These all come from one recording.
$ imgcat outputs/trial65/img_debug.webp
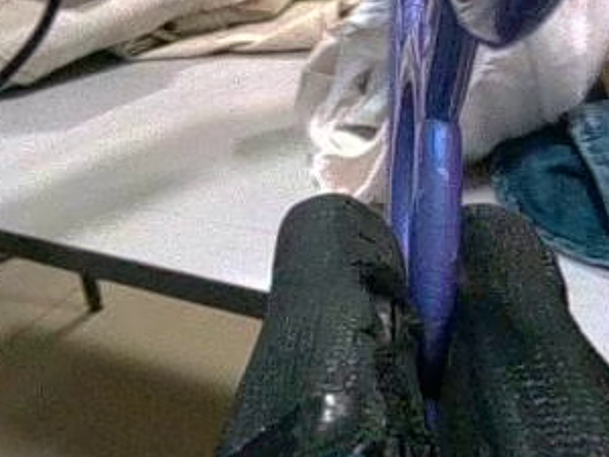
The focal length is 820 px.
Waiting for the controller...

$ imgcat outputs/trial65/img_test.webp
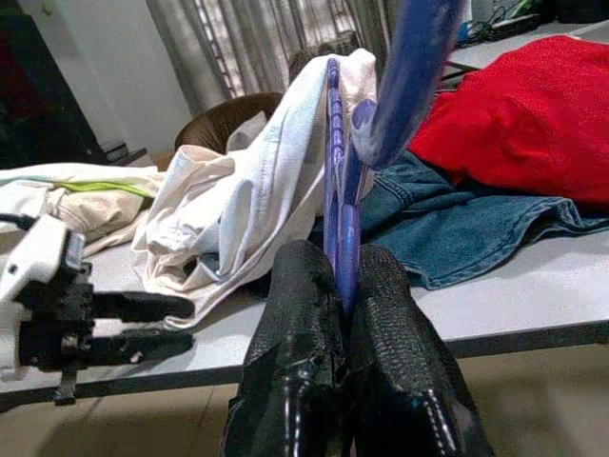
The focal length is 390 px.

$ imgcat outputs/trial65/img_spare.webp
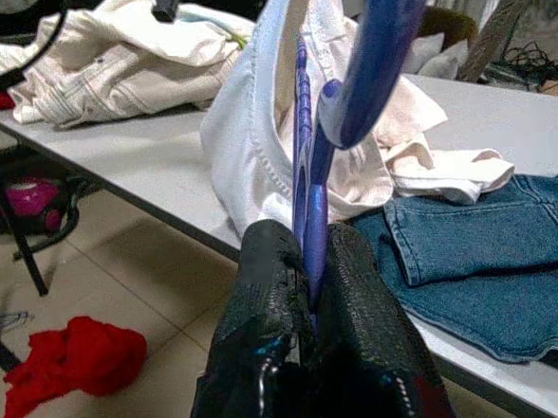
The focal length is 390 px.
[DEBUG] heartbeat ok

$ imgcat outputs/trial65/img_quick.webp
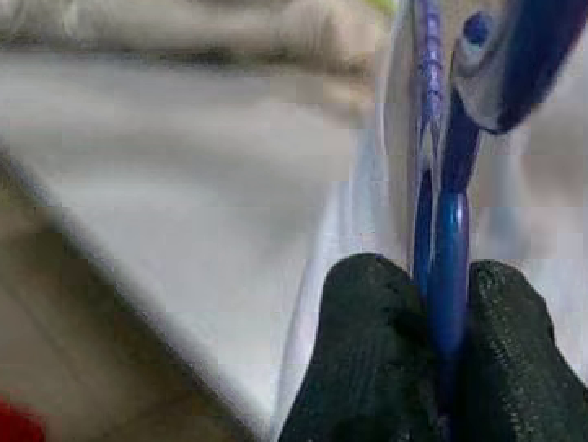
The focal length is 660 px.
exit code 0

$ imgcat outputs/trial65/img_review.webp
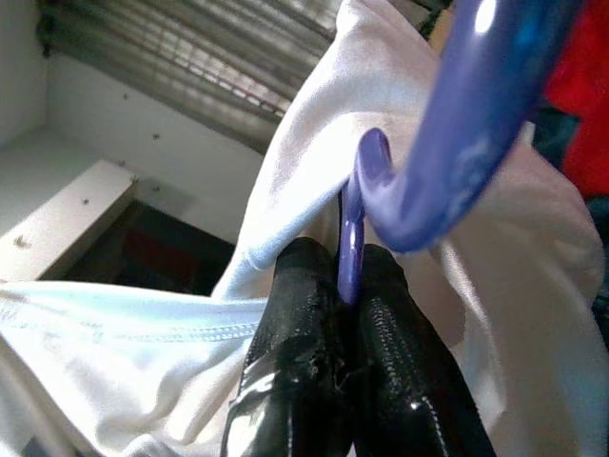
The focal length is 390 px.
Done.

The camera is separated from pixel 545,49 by 2.0 inches.
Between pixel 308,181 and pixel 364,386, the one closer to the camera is pixel 364,386.
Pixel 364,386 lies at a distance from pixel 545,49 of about 2.2 inches.
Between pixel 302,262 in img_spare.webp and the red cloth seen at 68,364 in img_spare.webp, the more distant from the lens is the red cloth seen at 68,364 in img_spare.webp.
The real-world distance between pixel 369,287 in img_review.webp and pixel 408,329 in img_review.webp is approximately 0.5 inches.
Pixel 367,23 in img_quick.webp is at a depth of 24.5 inches.
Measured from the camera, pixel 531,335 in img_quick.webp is 2.8 inches away.
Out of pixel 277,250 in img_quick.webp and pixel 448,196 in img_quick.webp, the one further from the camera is pixel 277,250 in img_quick.webp.
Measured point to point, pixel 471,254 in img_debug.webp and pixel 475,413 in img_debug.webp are 0.8 inches apart.
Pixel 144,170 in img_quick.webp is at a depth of 17.3 inches.
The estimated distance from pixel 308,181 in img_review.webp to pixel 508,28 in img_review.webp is 2.0 inches.
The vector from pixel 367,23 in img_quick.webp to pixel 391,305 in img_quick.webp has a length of 23.0 inches.
